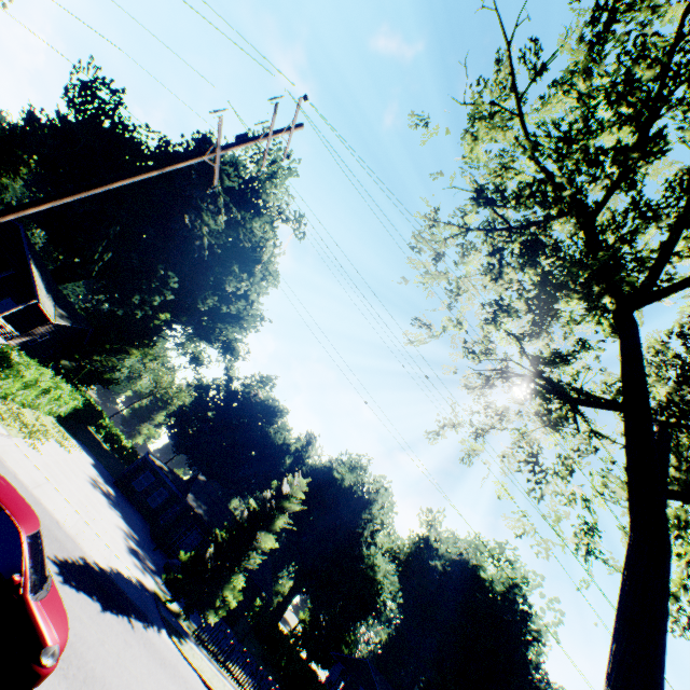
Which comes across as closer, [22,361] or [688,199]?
[688,199]

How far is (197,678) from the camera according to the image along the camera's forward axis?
44.9ft

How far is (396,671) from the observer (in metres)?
62.9

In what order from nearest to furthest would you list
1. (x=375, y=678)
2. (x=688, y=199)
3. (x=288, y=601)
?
(x=688, y=199)
(x=375, y=678)
(x=288, y=601)

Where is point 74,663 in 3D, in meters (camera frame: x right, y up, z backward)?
(-6.15, -7.25, -7.85)

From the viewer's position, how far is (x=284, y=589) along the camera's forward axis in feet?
211

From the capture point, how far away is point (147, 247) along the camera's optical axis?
34531 millimetres

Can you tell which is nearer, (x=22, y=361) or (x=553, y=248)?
(x=553, y=248)

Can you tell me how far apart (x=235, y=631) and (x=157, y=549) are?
34.5ft

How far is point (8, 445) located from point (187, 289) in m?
29.3

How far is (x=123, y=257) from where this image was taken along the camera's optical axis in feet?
108

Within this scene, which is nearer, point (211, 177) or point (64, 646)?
point (64, 646)

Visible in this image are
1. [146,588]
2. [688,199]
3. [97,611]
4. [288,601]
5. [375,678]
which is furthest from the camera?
[288,601]

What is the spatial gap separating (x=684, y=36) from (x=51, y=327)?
39.9 metres

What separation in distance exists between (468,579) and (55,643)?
2775 inches

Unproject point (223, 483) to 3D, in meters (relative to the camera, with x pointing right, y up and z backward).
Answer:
(-19.85, -22.68, -56.47)

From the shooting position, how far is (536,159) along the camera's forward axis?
36.2 ft

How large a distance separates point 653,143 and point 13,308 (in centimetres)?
3425

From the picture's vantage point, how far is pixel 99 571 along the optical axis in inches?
510

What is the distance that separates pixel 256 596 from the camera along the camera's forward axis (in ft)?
97.2

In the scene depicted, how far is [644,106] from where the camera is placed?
6.42m

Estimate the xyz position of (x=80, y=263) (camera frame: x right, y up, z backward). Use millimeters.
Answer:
(-29009, 8921, -37812)

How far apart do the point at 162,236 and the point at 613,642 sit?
127ft
